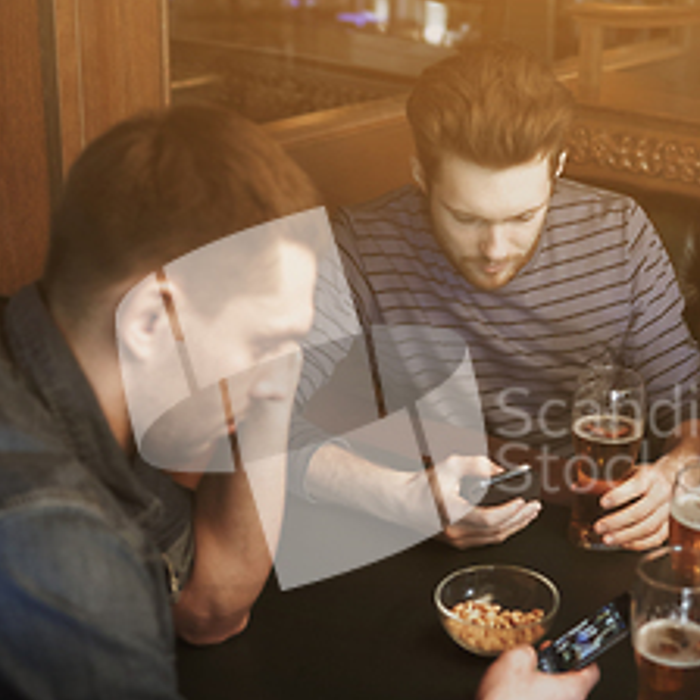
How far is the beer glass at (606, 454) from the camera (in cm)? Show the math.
Opposite edges: (609, 359), (597, 549)
Real span: about 24.0 cm
Span in pixels = sqrt((609 - 597)^2 + (549 - 359)^2) = 190 px
Focal length: about 1200 px
Distance = focal length * real span / span in pixels = 1200 * 24.0 / 190 = 151.6 cm
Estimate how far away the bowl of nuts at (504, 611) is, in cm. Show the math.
Opposite edges: (434, 606), (559, 606)
Real span: about 13.6 cm
Span in pixels = 559 - 434 = 125 px
Distance = focal length * real span / span in pixels = 1200 * 13.6 / 125 = 130.6 cm
